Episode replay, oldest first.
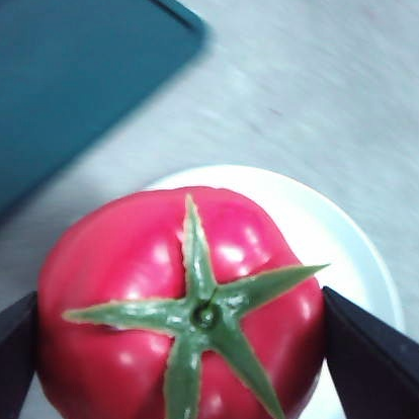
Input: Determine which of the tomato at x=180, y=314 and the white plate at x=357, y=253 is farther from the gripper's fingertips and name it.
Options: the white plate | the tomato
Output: the white plate
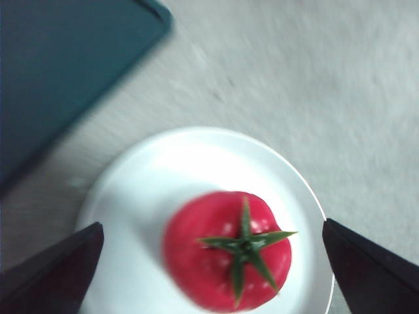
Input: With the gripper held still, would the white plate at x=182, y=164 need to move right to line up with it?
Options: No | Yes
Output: Yes
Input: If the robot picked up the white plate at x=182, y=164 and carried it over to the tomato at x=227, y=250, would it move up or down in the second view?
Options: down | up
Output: down
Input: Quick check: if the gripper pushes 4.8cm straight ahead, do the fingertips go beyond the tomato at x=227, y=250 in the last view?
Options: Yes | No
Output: Yes
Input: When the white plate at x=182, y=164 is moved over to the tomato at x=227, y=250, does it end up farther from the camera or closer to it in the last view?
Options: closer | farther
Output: closer
